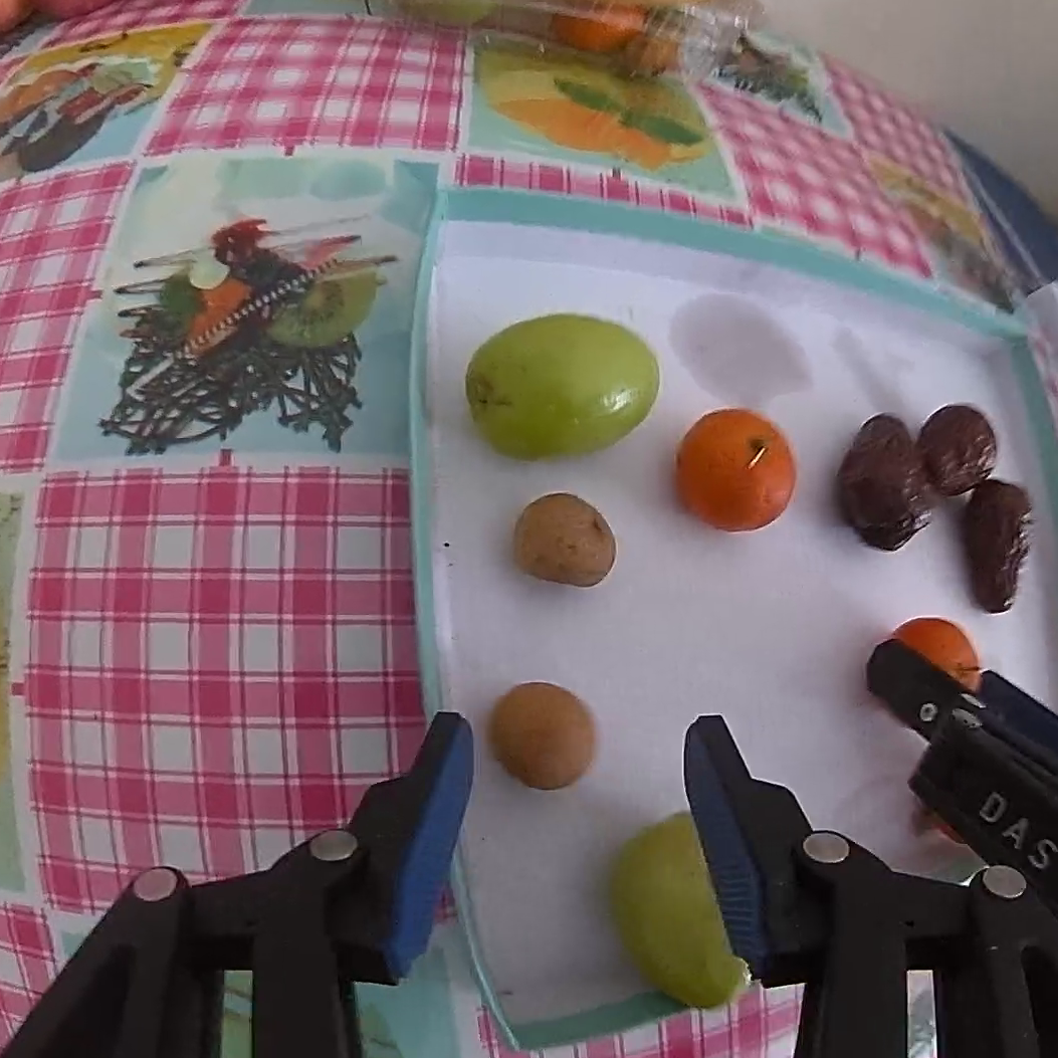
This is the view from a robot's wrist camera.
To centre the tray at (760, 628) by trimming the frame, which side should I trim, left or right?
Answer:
left
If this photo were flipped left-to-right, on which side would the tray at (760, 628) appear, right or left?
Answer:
left
